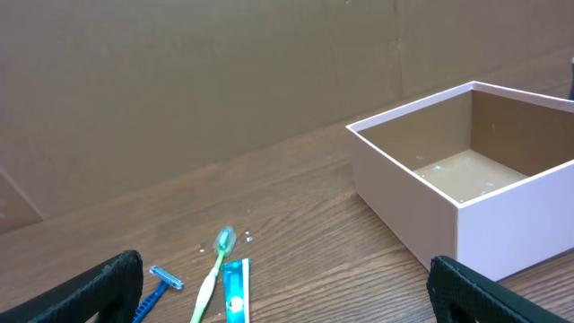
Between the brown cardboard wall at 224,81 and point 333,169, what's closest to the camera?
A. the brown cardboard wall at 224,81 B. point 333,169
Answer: B
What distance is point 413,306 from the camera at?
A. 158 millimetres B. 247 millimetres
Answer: B
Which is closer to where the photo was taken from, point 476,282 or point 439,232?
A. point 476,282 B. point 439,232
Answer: A
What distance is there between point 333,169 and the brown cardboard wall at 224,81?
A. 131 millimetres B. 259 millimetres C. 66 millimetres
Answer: B
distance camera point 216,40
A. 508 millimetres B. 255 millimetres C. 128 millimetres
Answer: A
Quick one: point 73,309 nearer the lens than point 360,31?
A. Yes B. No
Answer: A
